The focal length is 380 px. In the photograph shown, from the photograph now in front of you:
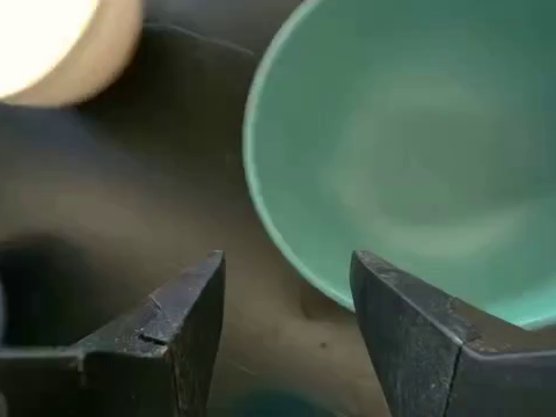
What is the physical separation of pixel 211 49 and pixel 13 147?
0.618 feet

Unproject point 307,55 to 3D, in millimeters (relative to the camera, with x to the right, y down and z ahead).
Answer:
(14, -74, 182)

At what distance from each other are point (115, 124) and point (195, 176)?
0.082 m

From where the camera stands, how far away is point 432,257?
0.653 ft

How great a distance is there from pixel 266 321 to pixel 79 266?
0.143 metres

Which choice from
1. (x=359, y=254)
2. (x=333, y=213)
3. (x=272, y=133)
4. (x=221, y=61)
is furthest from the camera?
(x=221, y=61)

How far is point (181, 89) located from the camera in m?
0.260

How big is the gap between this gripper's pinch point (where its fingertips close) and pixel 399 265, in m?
0.111

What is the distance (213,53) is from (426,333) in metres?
0.239

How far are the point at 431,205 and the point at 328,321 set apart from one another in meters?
0.084

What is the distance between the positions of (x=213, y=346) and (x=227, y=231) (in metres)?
0.146

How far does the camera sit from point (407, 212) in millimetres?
207

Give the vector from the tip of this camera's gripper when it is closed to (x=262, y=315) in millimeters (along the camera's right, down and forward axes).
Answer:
(-15, 44, 111)

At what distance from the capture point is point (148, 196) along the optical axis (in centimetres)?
25.5

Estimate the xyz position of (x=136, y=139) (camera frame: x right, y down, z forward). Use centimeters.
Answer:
(-10.1, -4.9, 26.5)

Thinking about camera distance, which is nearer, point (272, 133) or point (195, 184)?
point (272, 133)

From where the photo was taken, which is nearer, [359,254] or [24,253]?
[359,254]

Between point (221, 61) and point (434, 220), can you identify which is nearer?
point (434, 220)

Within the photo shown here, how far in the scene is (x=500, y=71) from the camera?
0.202 metres

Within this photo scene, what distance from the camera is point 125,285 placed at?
0.248 metres

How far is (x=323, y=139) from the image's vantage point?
0.211 metres

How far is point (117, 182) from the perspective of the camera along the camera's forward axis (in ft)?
0.866

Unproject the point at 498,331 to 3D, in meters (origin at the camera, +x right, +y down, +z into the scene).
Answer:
(0.036, 0.020, 0.063)

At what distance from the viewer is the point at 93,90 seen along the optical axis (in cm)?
24.5

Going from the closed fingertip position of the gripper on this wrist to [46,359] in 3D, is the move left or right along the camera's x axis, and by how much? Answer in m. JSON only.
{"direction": "left", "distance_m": 0.028}

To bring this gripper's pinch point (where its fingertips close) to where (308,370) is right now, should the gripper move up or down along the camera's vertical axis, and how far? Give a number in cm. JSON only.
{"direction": "down", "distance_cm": 7.1}

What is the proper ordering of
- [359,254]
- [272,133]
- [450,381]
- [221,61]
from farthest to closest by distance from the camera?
[221,61]
[272,133]
[359,254]
[450,381]
